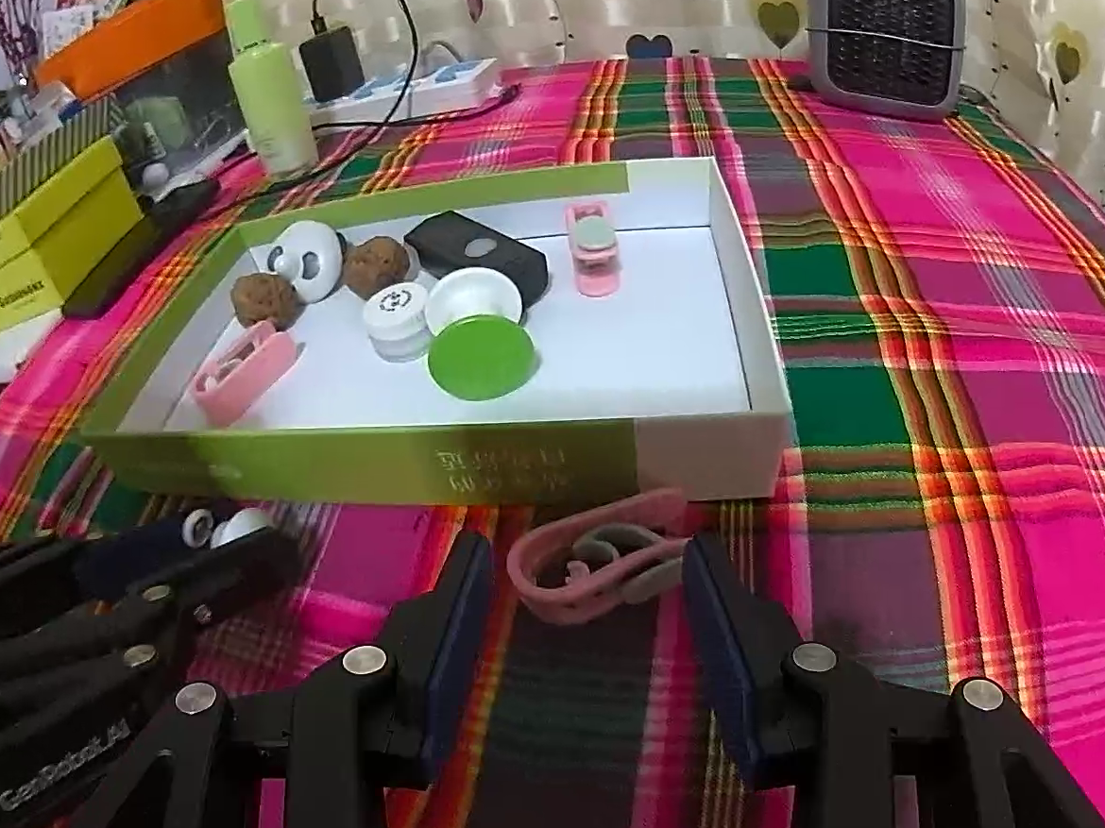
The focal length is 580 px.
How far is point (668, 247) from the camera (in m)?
0.242
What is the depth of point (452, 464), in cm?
15.0
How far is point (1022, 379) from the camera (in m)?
0.169
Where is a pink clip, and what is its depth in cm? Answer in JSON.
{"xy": [227, 384], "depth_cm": 19.3}
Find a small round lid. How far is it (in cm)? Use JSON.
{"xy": [484, 354], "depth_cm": 18.0}
